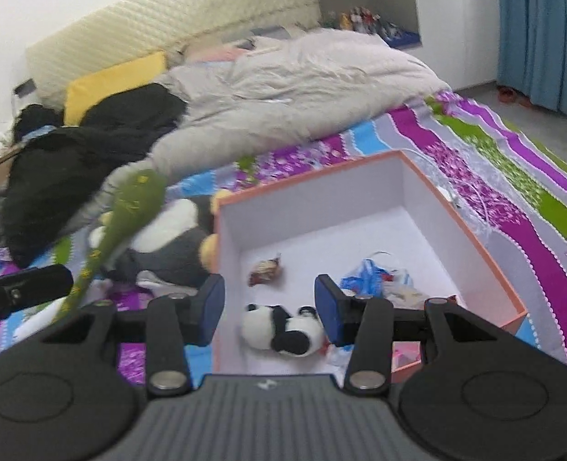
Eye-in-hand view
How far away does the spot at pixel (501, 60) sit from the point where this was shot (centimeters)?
173.5 centimeters, roughly.
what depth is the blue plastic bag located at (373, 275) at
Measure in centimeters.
It's roughly 39.9 centimeters from the lens.
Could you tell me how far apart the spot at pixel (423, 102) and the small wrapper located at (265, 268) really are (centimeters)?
That's roughly 63.1 centimeters.
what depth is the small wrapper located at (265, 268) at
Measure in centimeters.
I'd say 50.6 centimeters.
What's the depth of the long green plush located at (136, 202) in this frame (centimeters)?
I'd say 52.4 centimeters.
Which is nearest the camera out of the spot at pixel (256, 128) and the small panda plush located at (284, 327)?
Closer: the small panda plush located at (284, 327)
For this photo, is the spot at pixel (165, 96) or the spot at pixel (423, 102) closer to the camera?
The spot at pixel (423, 102), I think.
